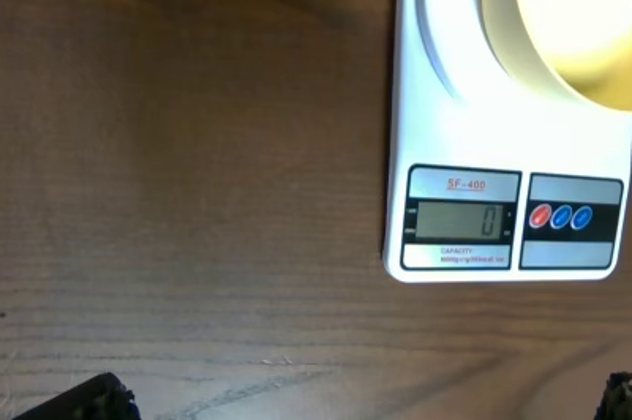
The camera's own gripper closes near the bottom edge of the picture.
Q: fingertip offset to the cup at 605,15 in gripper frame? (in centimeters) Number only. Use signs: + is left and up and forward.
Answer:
-12.4, +5.6, +22.3
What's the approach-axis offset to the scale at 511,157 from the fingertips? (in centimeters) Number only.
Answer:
19.7
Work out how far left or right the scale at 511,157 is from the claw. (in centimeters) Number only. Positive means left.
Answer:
-7.5
